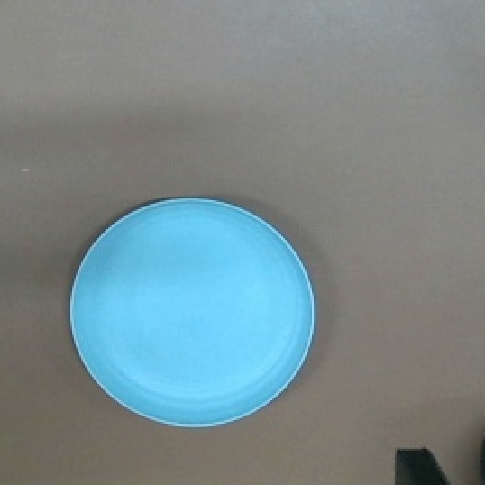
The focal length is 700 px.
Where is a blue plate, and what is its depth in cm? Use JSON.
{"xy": [192, 311], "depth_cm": 59.4}
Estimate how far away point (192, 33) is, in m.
0.544
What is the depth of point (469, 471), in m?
0.633
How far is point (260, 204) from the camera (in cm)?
57.7
